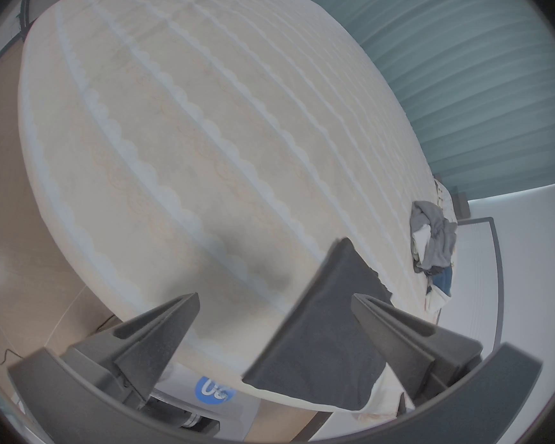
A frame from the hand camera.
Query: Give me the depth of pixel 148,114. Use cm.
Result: 11 cm
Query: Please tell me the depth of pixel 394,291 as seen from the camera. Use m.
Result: 0.33 m
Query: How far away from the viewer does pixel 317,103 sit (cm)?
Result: 25 cm
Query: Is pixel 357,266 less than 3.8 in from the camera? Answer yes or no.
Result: no
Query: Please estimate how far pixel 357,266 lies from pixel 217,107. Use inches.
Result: 11 in
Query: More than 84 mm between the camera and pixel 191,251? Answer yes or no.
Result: yes
